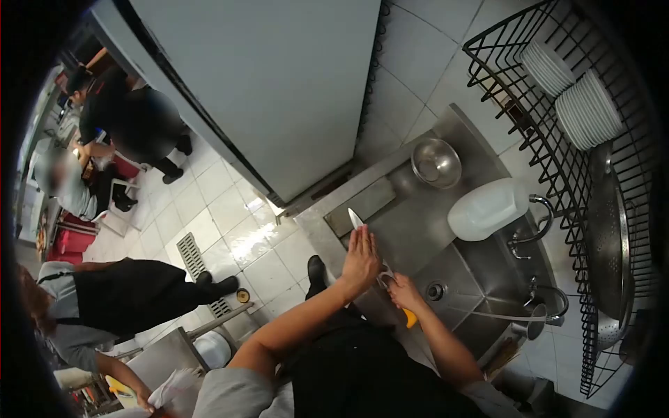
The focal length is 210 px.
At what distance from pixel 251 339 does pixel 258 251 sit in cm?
112.8

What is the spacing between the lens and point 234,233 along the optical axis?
142.1 centimetres

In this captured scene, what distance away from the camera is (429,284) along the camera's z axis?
2.918ft

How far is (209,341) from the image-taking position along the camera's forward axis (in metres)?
0.667

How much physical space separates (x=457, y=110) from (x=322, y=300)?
0.653 meters

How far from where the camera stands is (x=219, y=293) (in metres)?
1.269

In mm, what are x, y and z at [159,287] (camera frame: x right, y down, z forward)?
(-1036, 386, 858)

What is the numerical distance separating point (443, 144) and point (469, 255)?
0.576 meters

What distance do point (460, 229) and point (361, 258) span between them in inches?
12.51

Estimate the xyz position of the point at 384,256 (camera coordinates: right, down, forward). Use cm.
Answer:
(13.5, 10.8, 61.9)

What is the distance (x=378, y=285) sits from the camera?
55.9 cm

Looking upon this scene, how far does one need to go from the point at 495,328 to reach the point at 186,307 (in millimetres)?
1886

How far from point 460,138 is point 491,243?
415 mm

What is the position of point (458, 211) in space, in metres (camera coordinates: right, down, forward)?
(0.352, -0.027, 0.562)

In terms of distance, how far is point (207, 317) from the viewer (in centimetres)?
123.3

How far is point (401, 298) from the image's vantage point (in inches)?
19.63

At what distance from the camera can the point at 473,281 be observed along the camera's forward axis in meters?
0.831

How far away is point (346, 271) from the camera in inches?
18.45
